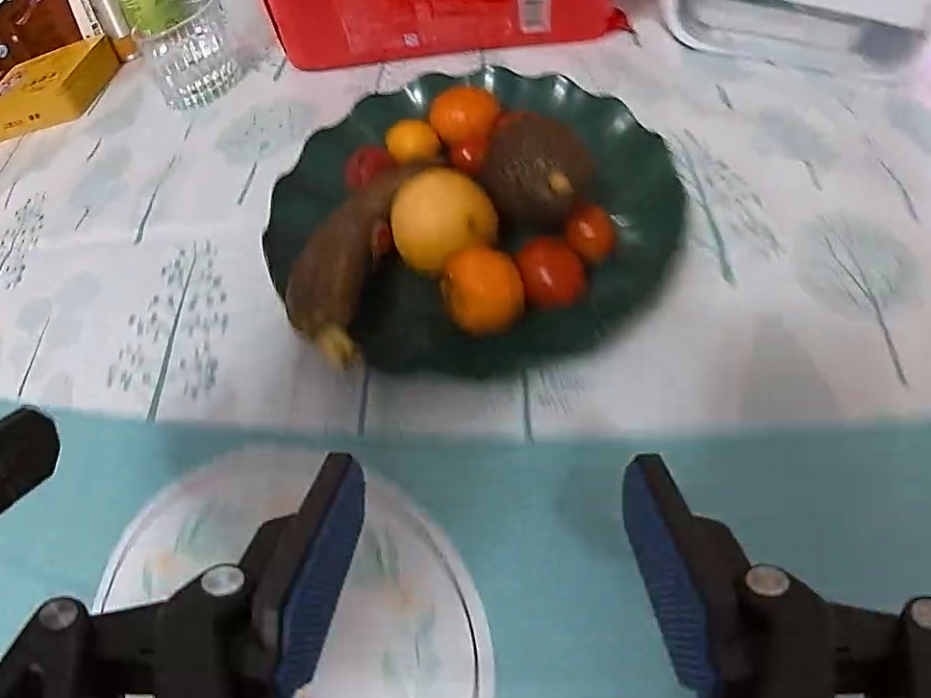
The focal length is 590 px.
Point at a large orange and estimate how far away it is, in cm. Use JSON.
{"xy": [482, 286], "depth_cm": 27.6}
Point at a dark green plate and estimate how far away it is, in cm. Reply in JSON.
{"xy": [402, 325], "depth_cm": 30.0}
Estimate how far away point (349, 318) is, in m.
0.27
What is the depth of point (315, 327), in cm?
25.7
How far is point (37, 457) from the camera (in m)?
0.11
